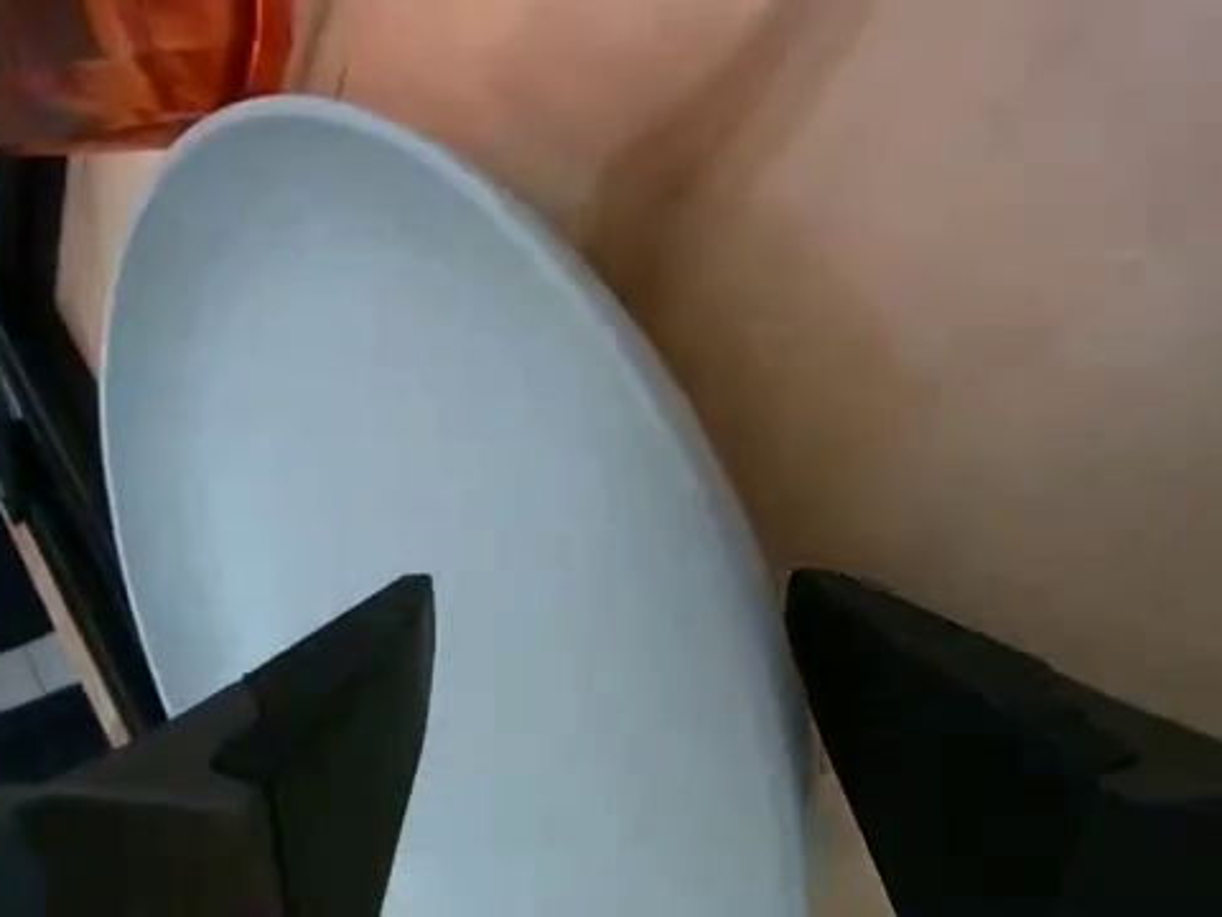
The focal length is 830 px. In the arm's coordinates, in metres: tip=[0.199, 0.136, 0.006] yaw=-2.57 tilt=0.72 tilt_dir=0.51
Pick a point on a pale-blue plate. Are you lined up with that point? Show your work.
Pale-blue plate: at (411, 485)
Going straight down, the gripper lands at: (685, 571)
Offset right in the picture ~ -0.067 m
Offset up in the picture ~ -0.003 m
Picture right, in the arm's axes = (cos(yaw), sin(yaw)) = (cos(-2.57), sin(-2.57)) = (-0.841, -0.541)
Picture up, in the arm's axes = (-sin(yaw), cos(yaw)) = (0.541, -0.841)
Move = offset right * picture right + offset up * picture up = -0.067 * (-0.841, -0.541) + (-0.003) * (0.541, -0.841) = (0.055, 0.039) m
New position = tip + move = (0.199, 0.136) + (0.055, 0.039) = (0.254, 0.175) m
Distance to move = sqrt(0.055**2 + 0.039**2) = 0.067 m
Lined up (within 0.02 m)? 0.067 >= 0.02, so no
